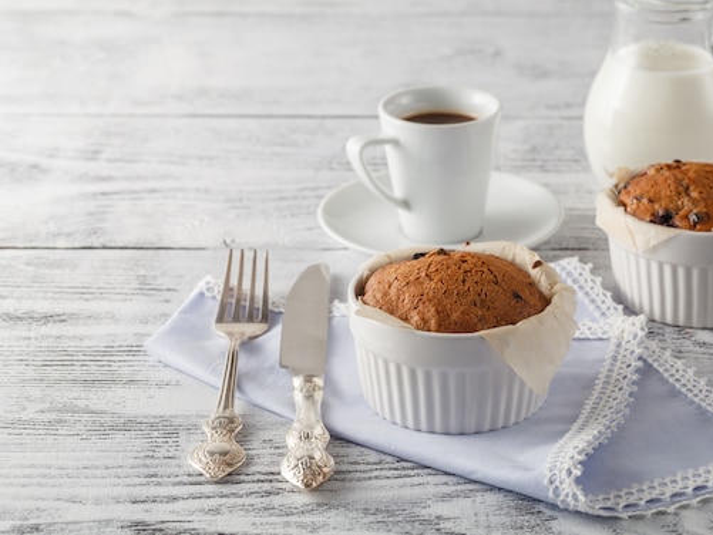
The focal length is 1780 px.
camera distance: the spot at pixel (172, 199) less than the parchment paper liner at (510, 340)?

No.

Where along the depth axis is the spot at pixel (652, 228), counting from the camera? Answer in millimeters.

911 millimeters.

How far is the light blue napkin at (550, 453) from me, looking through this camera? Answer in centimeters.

80.2 centimeters.

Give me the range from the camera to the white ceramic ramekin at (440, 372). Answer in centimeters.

81.7 centimeters.

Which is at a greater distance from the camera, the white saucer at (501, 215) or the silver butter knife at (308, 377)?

The white saucer.

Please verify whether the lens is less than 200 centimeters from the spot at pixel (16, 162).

Yes.

